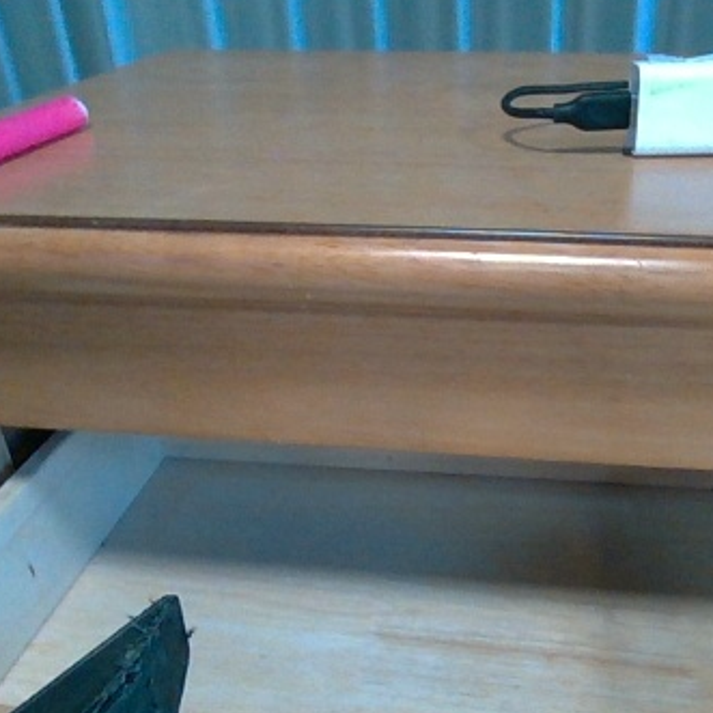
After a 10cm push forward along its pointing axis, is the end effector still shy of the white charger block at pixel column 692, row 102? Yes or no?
Yes.
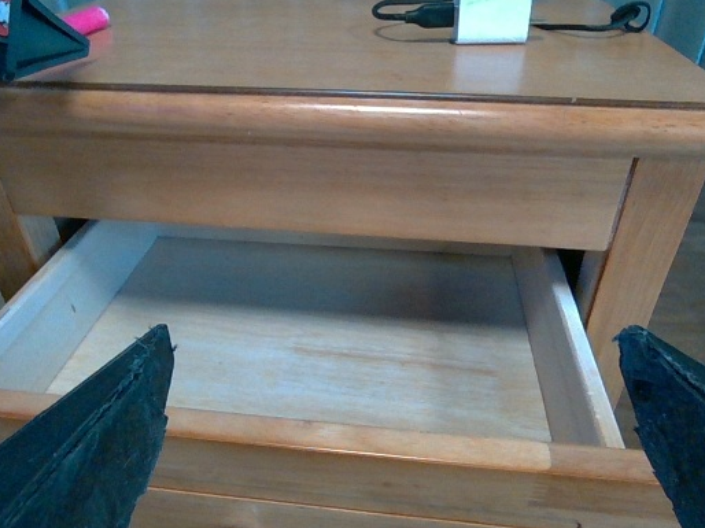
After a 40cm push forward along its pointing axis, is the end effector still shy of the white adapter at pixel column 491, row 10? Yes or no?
No.
